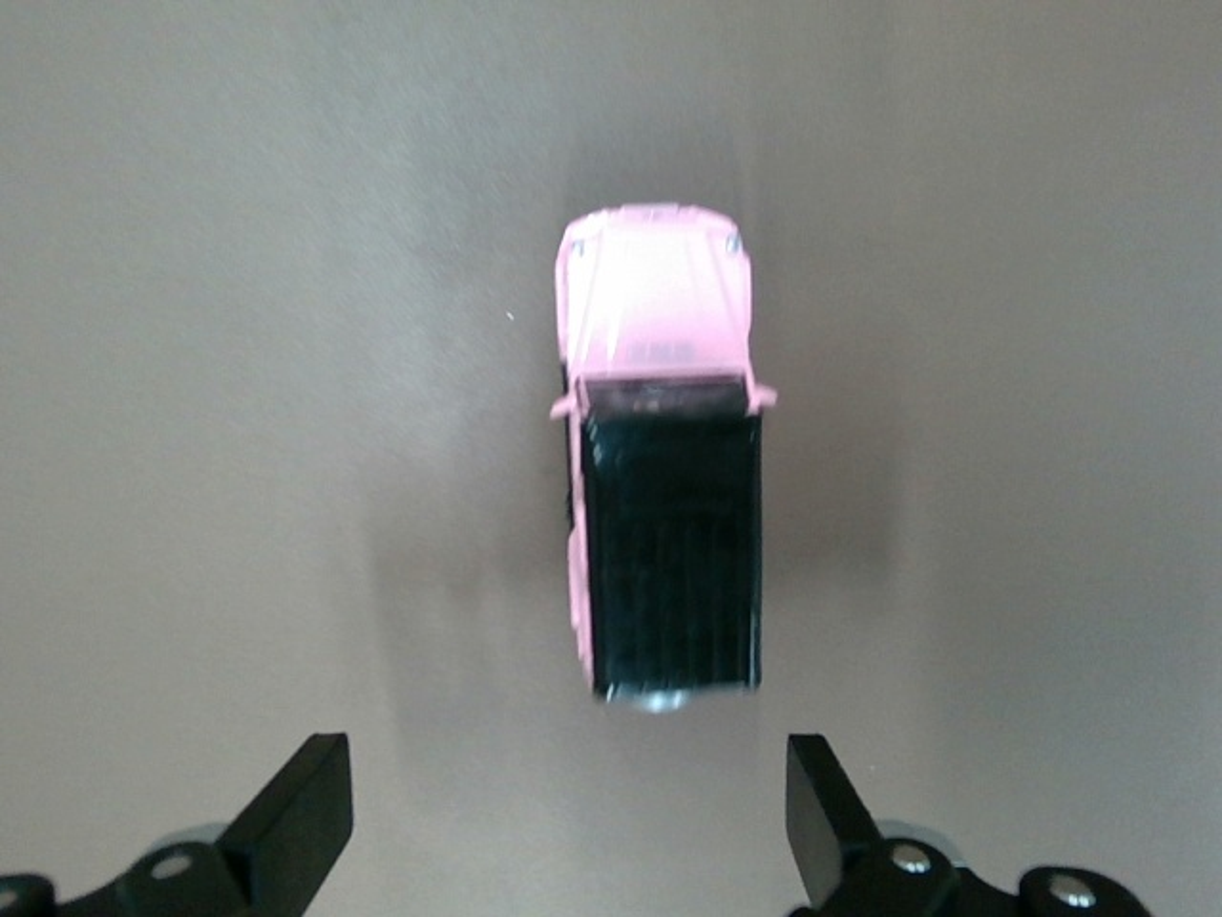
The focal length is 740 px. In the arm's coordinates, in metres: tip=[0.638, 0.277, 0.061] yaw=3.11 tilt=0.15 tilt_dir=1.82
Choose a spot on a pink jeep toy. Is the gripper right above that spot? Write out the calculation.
Pink jeep toy: at (663, 400)
Spot straight below the gripper: (574, 621)
Gap right in the image ≈ 0.022 m
Gap up in the image ≈ 0.077 m
Image right, in the arm's axes = (cos(yaw), sin(yaw)) = (cos(3.11), sin(3.11)) = (-1.000, 0.032)
Image up, in the arm's axes = (-sin(yaw), cos(yaw)) = (-0.032, -1.000)
Move = gap right · image right + gap up · image up = 0.022 · (-1.000, 0.032) + 0.077 · (-0.032, -1.000) = (-0.024, -0.076) m
Target = tip + move = (0.638, 0.277) + (-0.024, -0.076) = (0.614, 0.201) m
Length of the move = √((-0.024)² + (-0.076)²) = 0.080 m
Lined up (within 0.02 m)? 0.080 ≥ 0.02, so no
